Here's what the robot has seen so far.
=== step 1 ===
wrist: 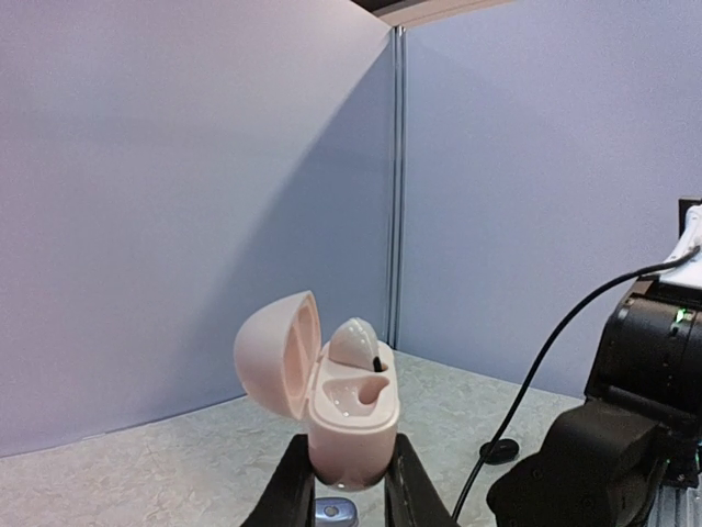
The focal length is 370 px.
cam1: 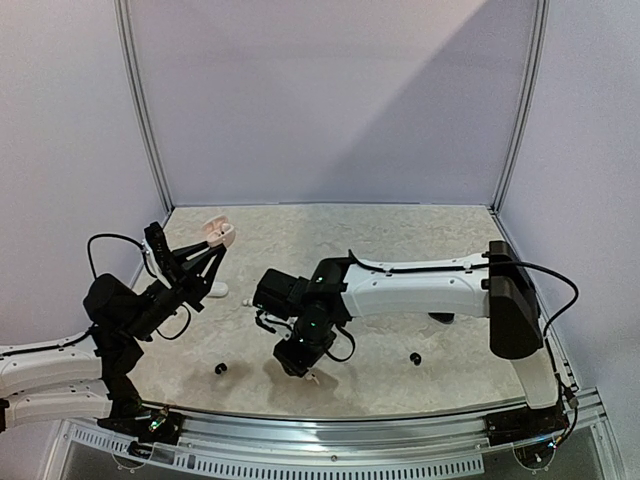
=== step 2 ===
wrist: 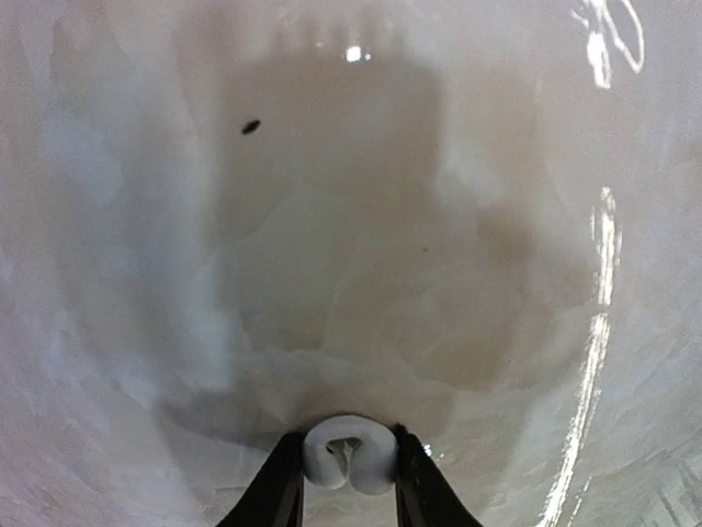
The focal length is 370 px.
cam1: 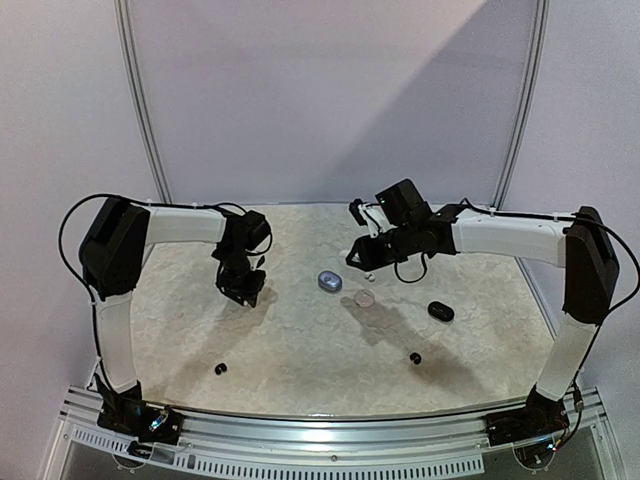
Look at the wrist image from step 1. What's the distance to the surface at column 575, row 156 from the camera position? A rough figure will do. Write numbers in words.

sixty-nine centimetres

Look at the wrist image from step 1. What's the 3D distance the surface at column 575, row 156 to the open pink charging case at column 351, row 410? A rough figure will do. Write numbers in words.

eighty-three centimetres

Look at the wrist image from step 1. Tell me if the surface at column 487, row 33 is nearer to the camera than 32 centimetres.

no

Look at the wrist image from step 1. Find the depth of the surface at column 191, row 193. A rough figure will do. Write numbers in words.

sixty-one centimetres

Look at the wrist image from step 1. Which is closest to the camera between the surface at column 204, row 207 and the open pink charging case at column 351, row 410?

the open pink charging case at column 351, row 410

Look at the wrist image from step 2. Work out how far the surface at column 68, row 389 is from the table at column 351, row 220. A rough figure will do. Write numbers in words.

ten centimetres

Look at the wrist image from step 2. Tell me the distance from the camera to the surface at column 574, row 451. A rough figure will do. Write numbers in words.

ten centimetres

